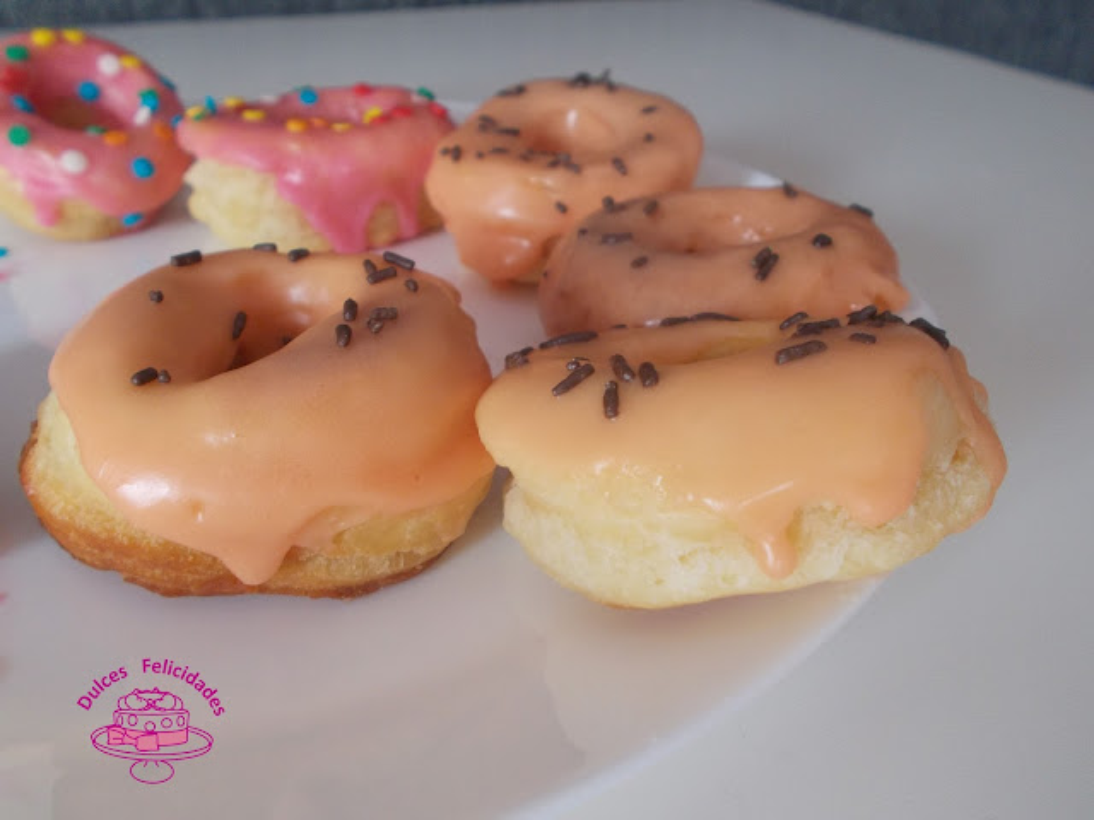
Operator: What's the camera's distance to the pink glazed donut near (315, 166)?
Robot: 34.2 cm from the camera.
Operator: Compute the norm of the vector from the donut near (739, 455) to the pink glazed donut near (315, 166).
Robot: I get 14.5 cm.
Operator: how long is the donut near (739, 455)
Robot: around 7.1 cm
